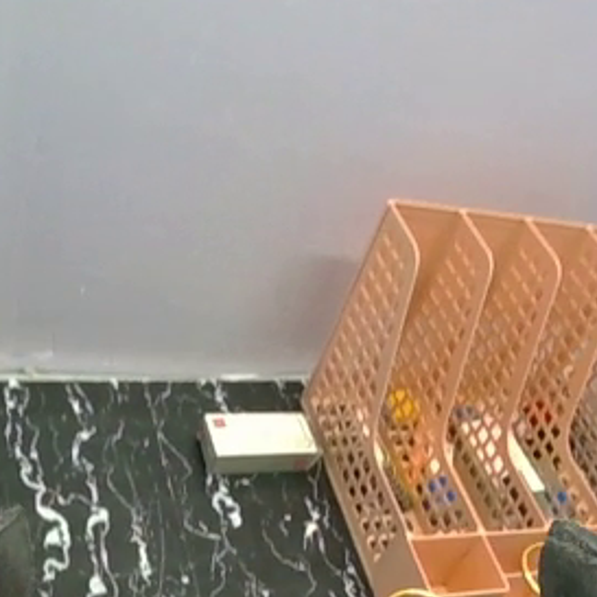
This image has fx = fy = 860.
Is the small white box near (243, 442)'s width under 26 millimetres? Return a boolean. False
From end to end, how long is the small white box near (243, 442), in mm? 118 millimetres.
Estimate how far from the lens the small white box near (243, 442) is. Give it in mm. 871 millimetres.
